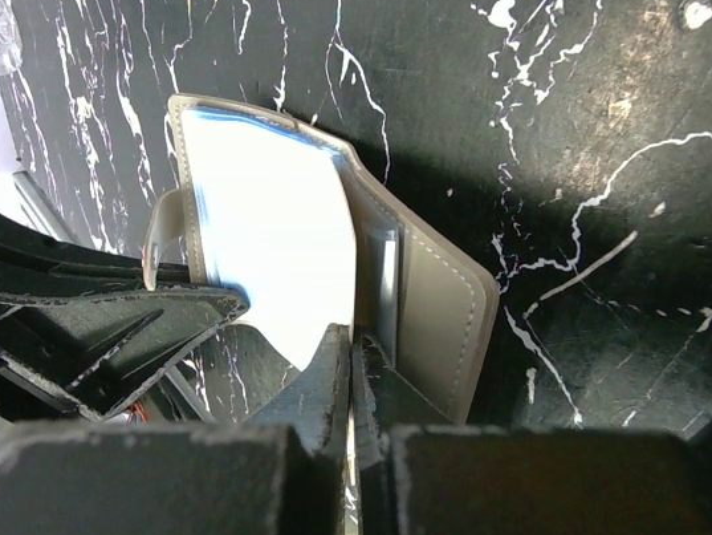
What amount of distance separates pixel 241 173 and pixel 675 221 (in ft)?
0.447

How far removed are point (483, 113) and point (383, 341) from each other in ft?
0.216

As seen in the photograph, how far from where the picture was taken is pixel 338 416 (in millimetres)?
84

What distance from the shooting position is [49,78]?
1.219 ft

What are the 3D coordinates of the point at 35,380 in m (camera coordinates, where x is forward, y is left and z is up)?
(0.202, 0.126, -0.044)

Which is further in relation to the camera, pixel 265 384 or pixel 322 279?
pixel 265 384

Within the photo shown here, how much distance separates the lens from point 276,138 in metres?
0.167

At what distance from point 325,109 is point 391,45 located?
0.034 m

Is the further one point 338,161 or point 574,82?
point 338,161

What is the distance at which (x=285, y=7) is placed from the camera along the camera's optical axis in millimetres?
160

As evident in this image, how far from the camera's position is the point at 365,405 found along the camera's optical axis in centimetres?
8.9

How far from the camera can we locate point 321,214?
16.4cm

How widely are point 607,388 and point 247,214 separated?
0.133 m

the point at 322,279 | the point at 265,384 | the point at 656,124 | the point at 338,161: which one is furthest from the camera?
the point at 265,384

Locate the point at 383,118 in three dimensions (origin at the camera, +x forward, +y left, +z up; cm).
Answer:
(14.5, -0.8, 4.1)

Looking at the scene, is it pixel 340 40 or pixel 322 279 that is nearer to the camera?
pixel 340 40

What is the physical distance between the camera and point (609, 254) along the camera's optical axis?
109 mm

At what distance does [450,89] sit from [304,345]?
0.370 feet

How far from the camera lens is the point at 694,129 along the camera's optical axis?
9.0cm

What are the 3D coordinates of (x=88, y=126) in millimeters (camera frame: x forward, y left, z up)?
(342, 177, 93)

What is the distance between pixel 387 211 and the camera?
13.7 centimetres

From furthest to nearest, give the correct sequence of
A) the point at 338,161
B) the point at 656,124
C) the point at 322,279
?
the point at 322,279
the point at 338,161
the point at 656,124

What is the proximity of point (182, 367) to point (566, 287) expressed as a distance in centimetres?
29.9
